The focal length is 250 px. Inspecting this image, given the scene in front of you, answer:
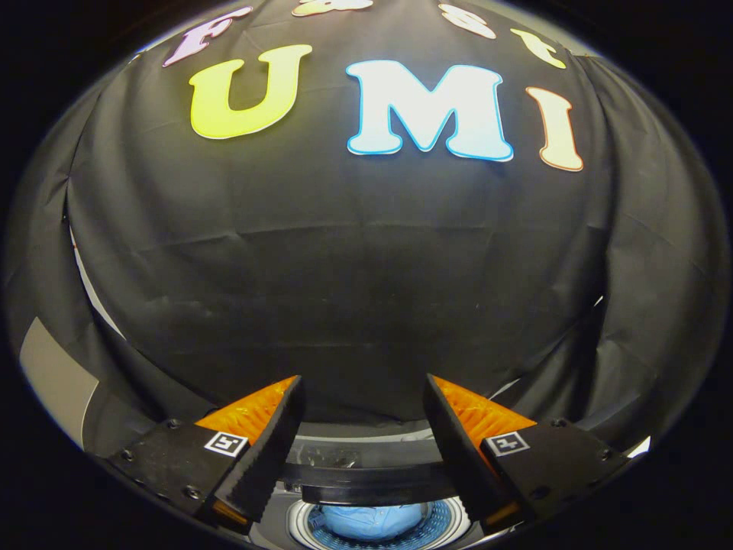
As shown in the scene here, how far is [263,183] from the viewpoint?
47.4 cm

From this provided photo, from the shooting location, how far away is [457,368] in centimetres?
72.1

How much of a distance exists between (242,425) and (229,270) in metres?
0.564

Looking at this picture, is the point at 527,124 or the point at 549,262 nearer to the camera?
the point at 527,124

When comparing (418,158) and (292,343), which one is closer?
(418,158)

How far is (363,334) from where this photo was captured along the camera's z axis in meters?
0.630

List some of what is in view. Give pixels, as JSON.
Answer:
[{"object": "washing machine", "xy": [375, 477]}]

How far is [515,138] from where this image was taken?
394 mm

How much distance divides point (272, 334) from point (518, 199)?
74.2 cm

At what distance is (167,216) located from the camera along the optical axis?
0.461 metres

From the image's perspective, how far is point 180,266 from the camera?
524 mm

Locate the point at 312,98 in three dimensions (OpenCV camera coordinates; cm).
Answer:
(-11.9, -43.7, 38.5)

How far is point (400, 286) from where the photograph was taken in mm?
571

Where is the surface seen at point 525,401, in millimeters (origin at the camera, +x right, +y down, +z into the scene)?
(629, 573, 688)

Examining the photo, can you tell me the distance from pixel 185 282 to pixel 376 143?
61.8cm

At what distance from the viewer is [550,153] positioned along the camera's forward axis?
0.397m

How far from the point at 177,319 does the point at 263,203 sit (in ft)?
1.572
